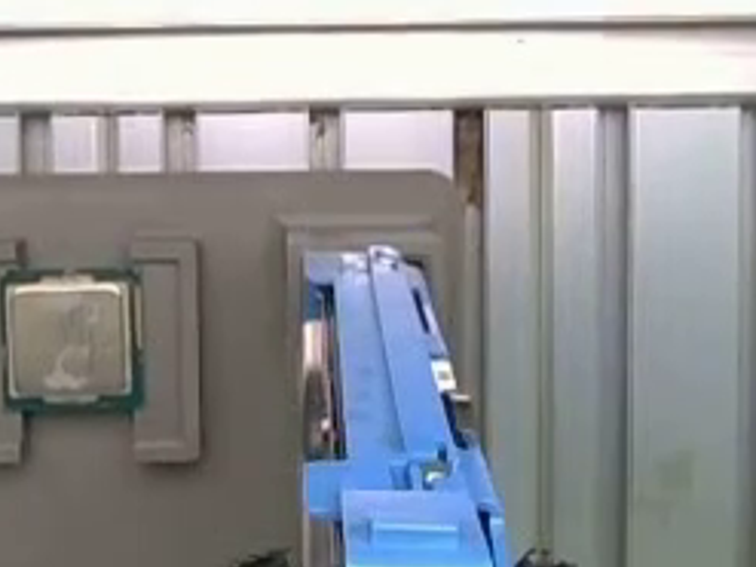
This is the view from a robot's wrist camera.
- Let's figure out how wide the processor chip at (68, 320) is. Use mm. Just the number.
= 34
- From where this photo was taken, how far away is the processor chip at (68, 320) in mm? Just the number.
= 316
